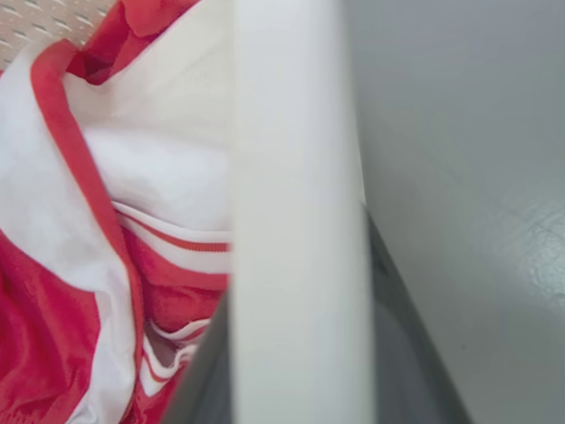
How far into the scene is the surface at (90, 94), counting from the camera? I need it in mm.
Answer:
About 170 millimetres.
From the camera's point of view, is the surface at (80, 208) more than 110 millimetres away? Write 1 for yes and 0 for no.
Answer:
1
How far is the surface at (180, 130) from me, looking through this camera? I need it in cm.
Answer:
It's 16.5 centimetres away.
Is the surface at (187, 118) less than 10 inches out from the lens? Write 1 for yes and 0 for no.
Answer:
1
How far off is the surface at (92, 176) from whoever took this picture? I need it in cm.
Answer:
16.6 centimetres, roughly.
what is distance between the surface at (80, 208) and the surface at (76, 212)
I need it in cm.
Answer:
Close to 0.2 centimetres.
